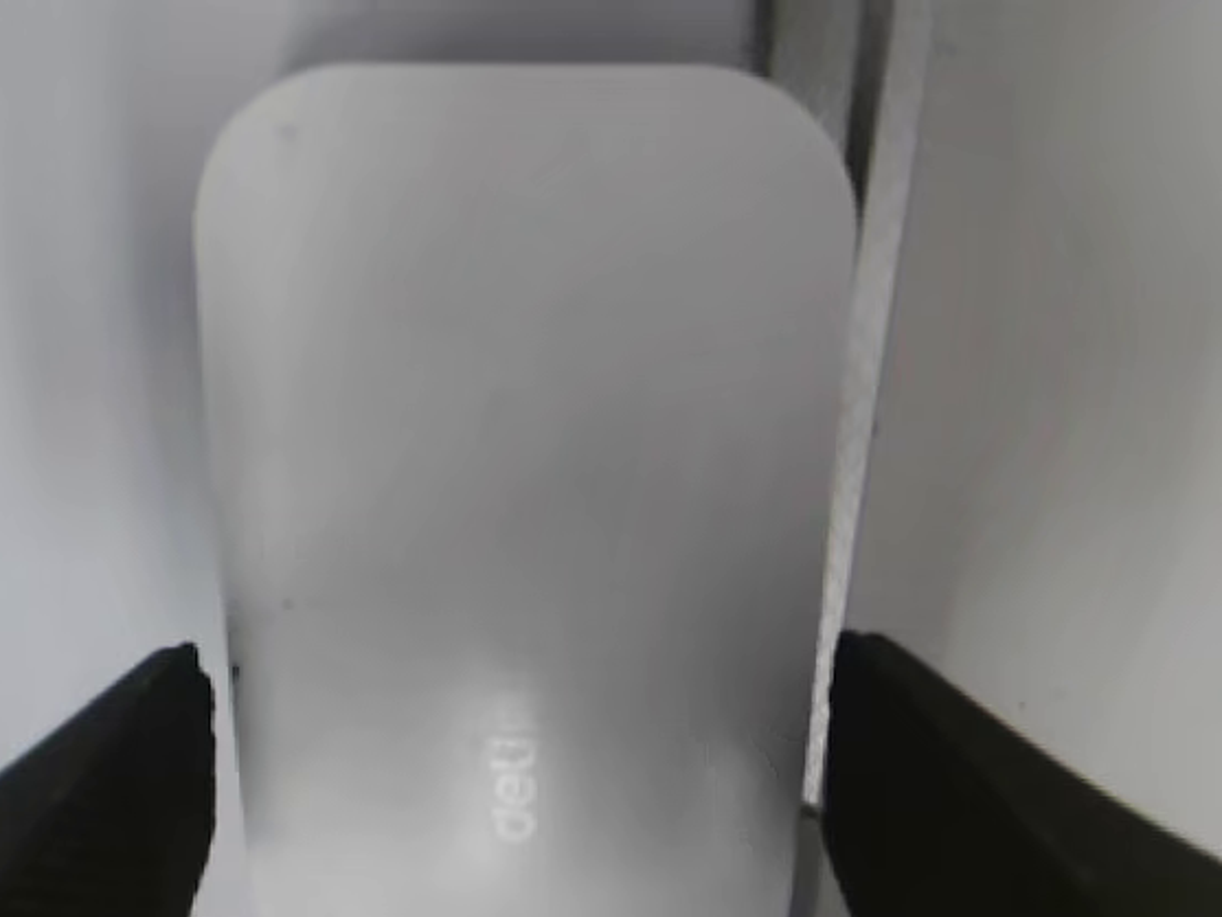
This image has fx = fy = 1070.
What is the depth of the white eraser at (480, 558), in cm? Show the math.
True span ≈ 6.2 cm
Edge pixels: (227, 558), (823, 558)
Span in pixels = 823 − 227 = 596 px
Depth = focal length × true span / span in pixels = 1070 × 6.2 / 596 = 11.1 cm
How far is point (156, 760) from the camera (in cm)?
10.3
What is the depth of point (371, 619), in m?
0.11
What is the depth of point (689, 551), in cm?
11.0
